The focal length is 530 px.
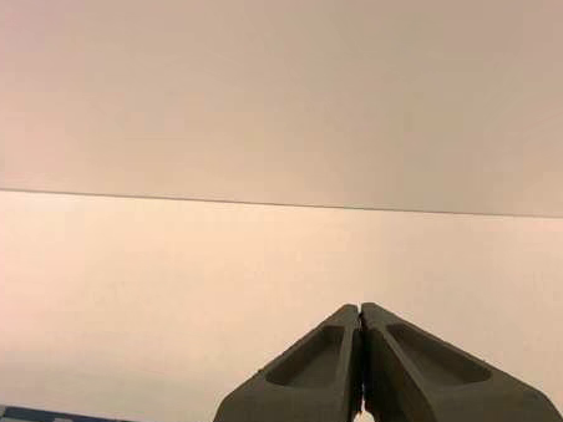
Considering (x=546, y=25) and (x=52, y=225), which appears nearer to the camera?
(x=546, y=25)

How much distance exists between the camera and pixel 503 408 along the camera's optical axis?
74 mm

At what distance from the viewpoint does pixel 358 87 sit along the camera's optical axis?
2.006 ft

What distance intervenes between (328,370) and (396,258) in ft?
1.850

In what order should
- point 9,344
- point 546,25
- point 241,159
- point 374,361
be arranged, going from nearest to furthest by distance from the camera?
point 374,361, point 546,25, point 9,344, point 241,159

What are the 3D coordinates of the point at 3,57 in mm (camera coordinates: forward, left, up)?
(684, 338, 187)

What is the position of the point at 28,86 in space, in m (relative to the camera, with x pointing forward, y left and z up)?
(0.703, 0.318, 0.157)

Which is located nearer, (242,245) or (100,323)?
(100,323)

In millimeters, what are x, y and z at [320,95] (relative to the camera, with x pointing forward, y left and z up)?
(627, -48, 136)

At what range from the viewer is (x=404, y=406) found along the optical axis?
9.0 centimetres

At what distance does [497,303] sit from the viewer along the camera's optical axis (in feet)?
1.889

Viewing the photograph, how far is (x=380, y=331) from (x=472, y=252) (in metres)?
0.566

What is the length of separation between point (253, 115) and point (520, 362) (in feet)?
1.361

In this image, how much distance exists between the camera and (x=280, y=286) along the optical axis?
2.059 ft

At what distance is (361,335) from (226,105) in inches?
22.38

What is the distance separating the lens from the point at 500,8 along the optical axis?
52.8 cm

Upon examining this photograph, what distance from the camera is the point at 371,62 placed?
23.24 inches

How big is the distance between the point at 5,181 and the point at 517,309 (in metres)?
0.728

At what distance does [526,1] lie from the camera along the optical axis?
520 millimetres

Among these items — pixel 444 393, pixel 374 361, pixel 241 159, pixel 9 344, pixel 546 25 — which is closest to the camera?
pixel 444 393

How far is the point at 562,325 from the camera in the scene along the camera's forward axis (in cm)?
54.4

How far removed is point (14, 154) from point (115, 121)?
0.592ft

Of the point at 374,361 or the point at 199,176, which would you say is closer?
the point at 374,361
